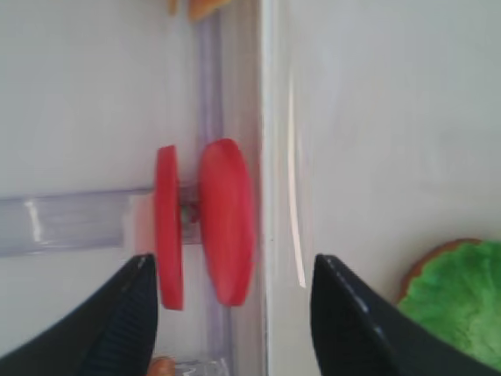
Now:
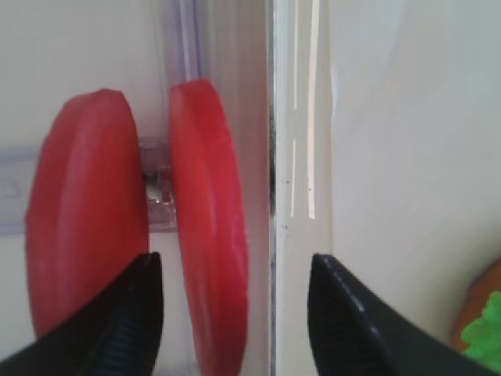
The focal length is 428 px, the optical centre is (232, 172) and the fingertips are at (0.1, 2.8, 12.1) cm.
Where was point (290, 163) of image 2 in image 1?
[275, 196]
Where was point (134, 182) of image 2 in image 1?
[176, 210]
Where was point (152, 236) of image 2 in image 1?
[183, 247]
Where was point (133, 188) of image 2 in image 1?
[175, 214]
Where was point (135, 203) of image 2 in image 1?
[175, 224]
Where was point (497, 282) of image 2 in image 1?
[416, 271]
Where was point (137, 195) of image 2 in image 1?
[177, 219]
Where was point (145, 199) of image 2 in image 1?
[180, 222]
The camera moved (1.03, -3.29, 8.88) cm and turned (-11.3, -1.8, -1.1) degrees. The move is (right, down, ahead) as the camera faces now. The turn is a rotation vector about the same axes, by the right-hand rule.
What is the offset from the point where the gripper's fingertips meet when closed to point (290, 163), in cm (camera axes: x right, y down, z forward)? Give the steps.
Match in image 1: (275, 196)
Lens distortion: small
Without the rotation = (275, 196) rotated by (11.3, 1.8, 1.1) degrees = (289, 112)
Disparity in y = 112 − 163 = -51 px
Pixels from centre = 112 − 172 = -60 px
Depth = (focal length × move down − pixels from centre × move ahead) / disparity = (428 × (-3.29) − (-60) × 8.88) / (-51) = (-1408.12 − (-532.8)) / (-51) = -875.32 / (-51) = 17.2 cm
Right of the camera = (x − centre x) × depth / focal length = (290 − 232) × 17.2 / 428 = 2.3 cm
Down from the camera = (y − centre y) × depth / focal length = (163 − 172) × 17.2 / 428 = -0.4 cm
From the fingertips = (right, down, depth) − fingertips = (2.3, -0.4, 17.2) − (0.1, 2.8, 12.1) = (2.2, -3.2, 5.1) cm
Between the fingers? no
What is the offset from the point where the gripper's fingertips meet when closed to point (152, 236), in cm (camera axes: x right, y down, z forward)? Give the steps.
Match in image 1: (183, 247)
Lens distortion: small
Without the rotation = (183, 247) rotated by (11.3, 1.8, 1.1) degrees = (197, 161)
Disparity in y = 161 − 236 = -75 px
Pixels from centre = 161 − 172 = -11 px
Depth = (focal length × move down − pixels from centre × move ahead) / disparity = (428 × (-3.29) − (-11) × 8.88) / (-75) = (-1408.12 − (-97.68)) / (-75) = -1310.44 / (-75) = 17.5 cm
Right of the camera = (x − centre x) × depth / focal length = (152 − 232) × 17.5 / 428 = -3.3 cm
Down from the camera = (y − centre y) × depth / focal length = (236 − 172) × 17.5 / 428 = 2.6 cm
From the fingertips = (right, down, depth) − fingertips = (-3.3, 2.6, 17.5) − (0.1, 2.8, 12.1) = (-3.4, -0.2, 5.4) cm
Between the fingers? no
